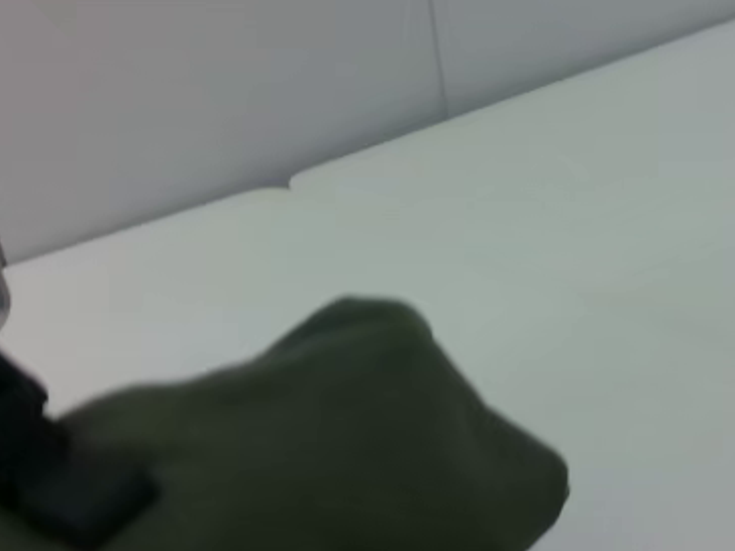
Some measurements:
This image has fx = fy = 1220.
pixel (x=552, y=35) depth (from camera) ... 1.10 m
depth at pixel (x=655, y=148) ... 0.87 m
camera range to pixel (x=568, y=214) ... 0.78 m
